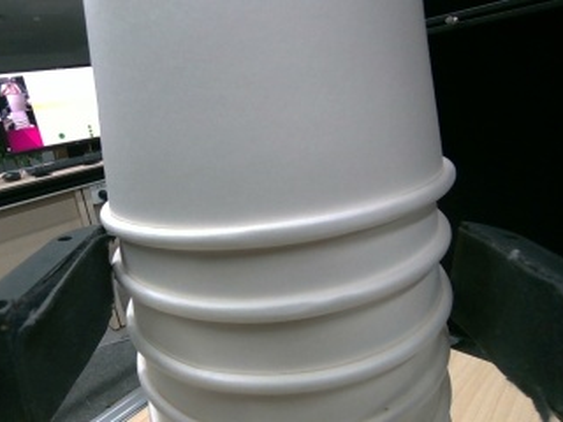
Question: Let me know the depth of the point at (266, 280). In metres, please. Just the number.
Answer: 0.062

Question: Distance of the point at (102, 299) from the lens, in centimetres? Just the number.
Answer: 8.6

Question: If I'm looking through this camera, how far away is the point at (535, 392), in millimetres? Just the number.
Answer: 74

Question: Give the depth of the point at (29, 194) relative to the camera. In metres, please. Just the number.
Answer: 0.889

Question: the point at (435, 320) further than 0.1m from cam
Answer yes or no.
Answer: No.

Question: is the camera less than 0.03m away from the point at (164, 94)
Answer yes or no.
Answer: No.

